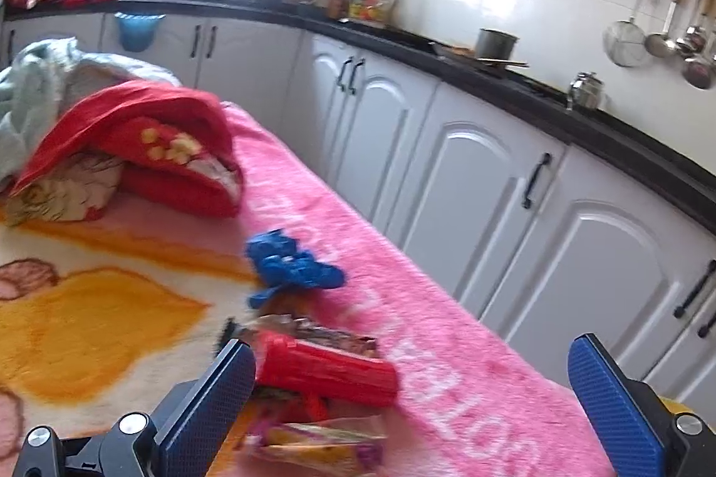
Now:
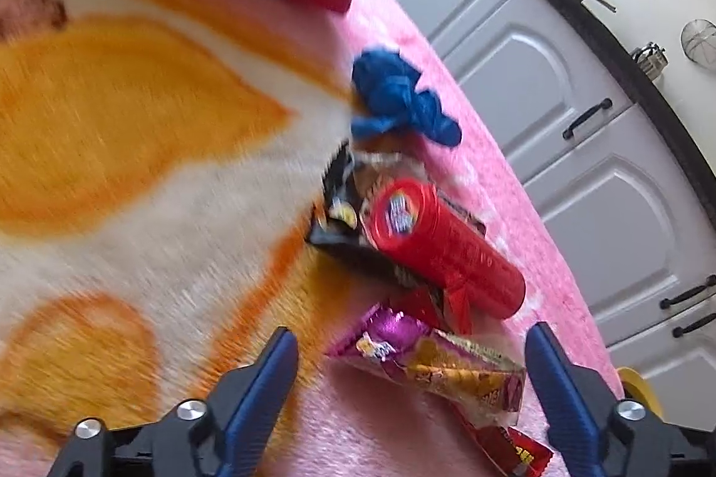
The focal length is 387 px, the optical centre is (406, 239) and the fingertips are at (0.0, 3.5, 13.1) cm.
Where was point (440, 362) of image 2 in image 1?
[289, 442]
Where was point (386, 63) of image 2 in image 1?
[262, 247]
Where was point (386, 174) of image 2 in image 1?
[259, 332]
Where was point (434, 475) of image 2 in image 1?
out of view
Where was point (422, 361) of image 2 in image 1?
[274, 442]
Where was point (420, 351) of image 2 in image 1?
[272, 437]
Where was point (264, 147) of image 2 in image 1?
[190, 334]
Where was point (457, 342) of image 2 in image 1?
[305, 428]
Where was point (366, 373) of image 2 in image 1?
[255, 457]
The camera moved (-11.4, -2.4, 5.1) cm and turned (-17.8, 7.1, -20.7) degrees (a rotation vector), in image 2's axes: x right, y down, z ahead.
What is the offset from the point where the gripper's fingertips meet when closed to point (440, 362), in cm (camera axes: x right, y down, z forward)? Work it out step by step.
Match in image 1: (289, 442)
Lens distortion: too large to triangulate
Depth by eye ≈ 12.7 cm
Right of the camera ≈ 1.2 cm
Down from the camera ≈ 4.2 cm
Offset = (right, down, depth) - fingertips = (1.2, 4.2, 12.7) - (0.0, 3.5, 13.1) = (1.2, 0.7, -0.4) cm
Between the fingers? yes
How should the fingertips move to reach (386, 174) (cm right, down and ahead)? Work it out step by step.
Match in image 1: (259, 332)
Lens distortion: too large to triangulate
Depth by eye ≈ 16.5 cm
Right of the camera = (x - centre x) × depth / focal length = (386 - 406) × 16.5 / 387 = -0.9 cm
Down from the camera = (y - centre y) × depth / focal length = (174 - 239) × 16.5 / 387 = -2.8 cm
Offset = (right, down, depth) - fingertips = (-0.9, -2.8, 16.5) - (0.0, 3.5, 13.1) = (-0.9, -6.3, 3.4) cm
Between the fingers? no
